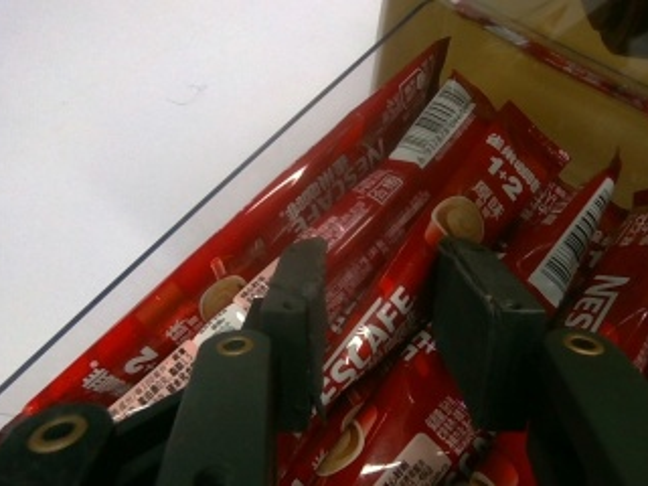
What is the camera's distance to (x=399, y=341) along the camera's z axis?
103 mm

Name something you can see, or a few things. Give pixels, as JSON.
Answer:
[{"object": "clear plastic tray", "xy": [215, 203]}]

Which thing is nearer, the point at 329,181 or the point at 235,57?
the point at 329,181

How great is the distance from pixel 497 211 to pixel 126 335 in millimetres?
97

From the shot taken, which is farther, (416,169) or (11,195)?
(11,195)

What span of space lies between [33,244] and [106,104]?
0.08 metres

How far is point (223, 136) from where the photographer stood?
0.702 feet

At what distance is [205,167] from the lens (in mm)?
204

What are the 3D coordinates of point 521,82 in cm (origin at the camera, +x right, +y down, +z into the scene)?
(5.7, -4.6, 12.3)

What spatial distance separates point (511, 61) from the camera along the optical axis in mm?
123

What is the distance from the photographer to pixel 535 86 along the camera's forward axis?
0.12 m

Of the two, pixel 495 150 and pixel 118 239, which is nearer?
pixel 495 150

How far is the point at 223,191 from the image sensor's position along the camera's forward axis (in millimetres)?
197

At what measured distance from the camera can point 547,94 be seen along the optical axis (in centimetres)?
12.0

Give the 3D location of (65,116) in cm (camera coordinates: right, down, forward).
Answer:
(-12.6, -6.2, 21.9)

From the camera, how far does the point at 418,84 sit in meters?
0.13

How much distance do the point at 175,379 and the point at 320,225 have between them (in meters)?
0.05

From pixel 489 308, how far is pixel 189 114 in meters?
0.19
